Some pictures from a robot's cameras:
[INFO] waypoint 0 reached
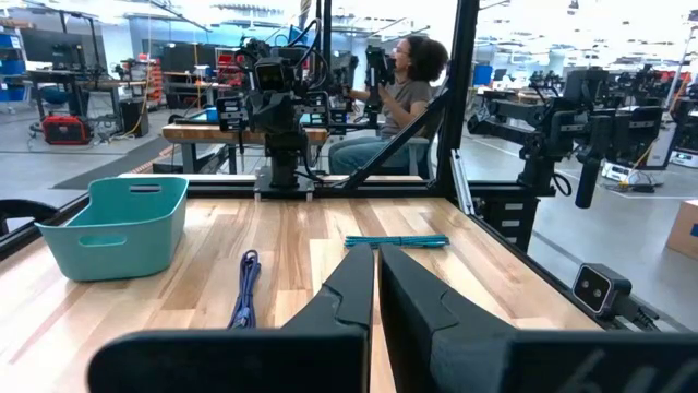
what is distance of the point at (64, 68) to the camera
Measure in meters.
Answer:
4.16 metres
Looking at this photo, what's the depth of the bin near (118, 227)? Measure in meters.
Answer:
0.40 metres
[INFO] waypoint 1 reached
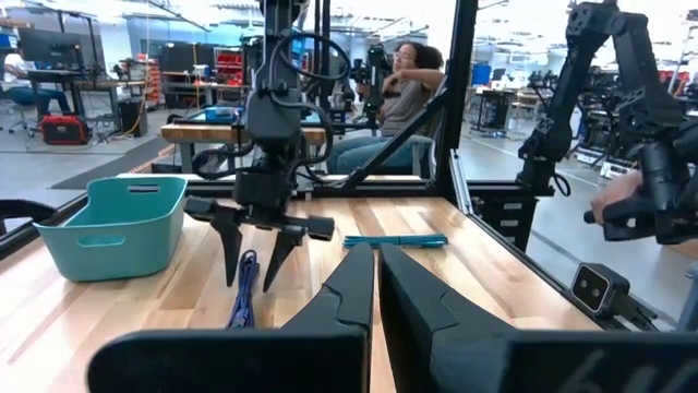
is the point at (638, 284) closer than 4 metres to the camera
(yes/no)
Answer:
yes
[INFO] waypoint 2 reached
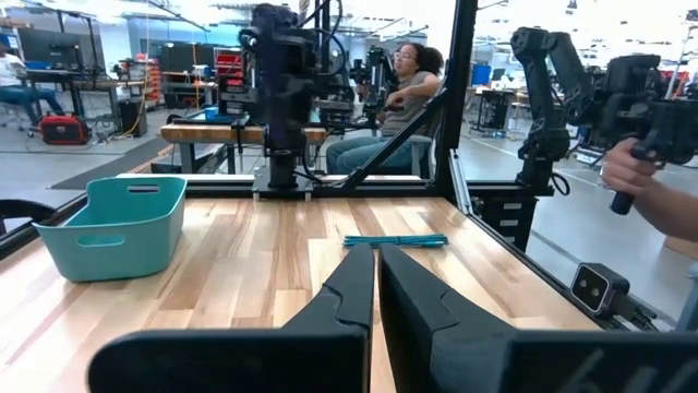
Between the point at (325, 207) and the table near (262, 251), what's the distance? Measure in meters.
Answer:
0.21 metres
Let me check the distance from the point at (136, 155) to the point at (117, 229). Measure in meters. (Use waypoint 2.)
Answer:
4.39 metres
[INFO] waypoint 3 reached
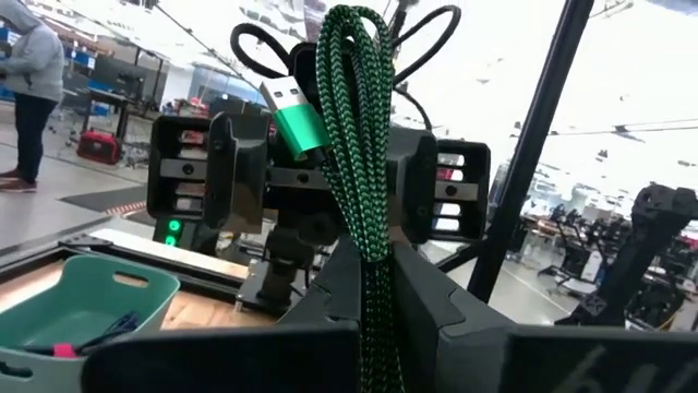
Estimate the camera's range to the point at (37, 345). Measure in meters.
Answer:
0.39 metres
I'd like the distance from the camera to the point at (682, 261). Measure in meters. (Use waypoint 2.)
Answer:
2.34 metres
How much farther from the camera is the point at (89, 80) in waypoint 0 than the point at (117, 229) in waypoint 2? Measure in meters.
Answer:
3.87 metres
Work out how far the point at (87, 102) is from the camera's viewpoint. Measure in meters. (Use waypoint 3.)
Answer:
4.42 metres
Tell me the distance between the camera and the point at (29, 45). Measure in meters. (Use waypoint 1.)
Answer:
3.96 metres
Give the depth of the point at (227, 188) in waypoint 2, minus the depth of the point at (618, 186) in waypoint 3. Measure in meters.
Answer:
-3.32 metres
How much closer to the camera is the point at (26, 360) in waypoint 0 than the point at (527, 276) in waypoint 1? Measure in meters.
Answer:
0.17 metres
